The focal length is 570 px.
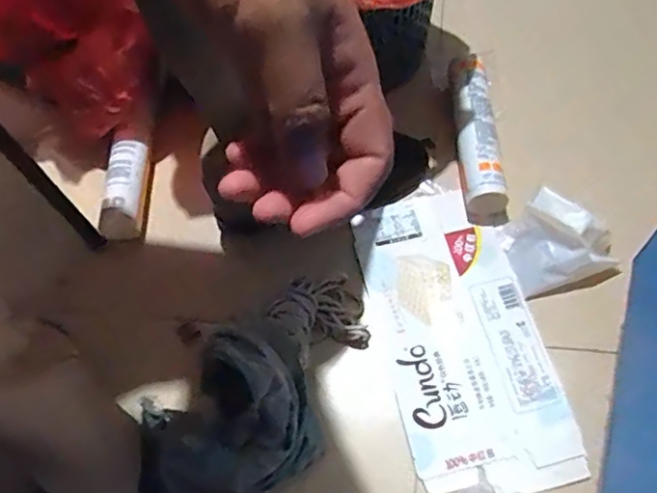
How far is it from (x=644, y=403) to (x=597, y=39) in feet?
1.262

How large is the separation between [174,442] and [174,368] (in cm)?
11.0

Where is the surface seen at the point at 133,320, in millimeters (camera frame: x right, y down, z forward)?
(-217, 83, 646)

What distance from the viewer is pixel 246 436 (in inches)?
20.27

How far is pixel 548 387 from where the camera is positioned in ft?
1.865

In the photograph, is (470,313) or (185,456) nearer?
(185,456)

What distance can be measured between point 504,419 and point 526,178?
39.3cm

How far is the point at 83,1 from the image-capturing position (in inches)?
26.74

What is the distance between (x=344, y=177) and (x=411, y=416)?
0.390 metres

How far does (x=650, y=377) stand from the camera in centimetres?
50.3

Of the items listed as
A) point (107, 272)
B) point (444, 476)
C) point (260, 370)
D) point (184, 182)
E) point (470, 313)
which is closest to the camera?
point (260, 370)

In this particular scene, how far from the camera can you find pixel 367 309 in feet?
2.052

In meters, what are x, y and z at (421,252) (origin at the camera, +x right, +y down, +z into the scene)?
(0.109, 0.007, 0.659)

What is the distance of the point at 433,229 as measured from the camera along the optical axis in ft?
2.189

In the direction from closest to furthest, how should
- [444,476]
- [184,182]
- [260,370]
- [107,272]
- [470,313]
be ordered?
1. [260,370]
2. [444,476]
3. [470,313]
4. [107,272]
5. [184,182]

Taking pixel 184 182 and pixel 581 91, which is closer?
pixel 581 91

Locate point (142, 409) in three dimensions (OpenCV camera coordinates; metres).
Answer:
(-0.183, 0.161, 0.567)

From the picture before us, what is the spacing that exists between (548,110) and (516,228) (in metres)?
0.194

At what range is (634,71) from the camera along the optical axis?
56.9 cm

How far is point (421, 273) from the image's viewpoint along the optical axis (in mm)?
642

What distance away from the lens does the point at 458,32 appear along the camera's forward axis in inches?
33.08

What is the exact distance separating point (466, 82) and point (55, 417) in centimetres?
57.7

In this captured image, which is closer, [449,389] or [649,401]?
[649,401]
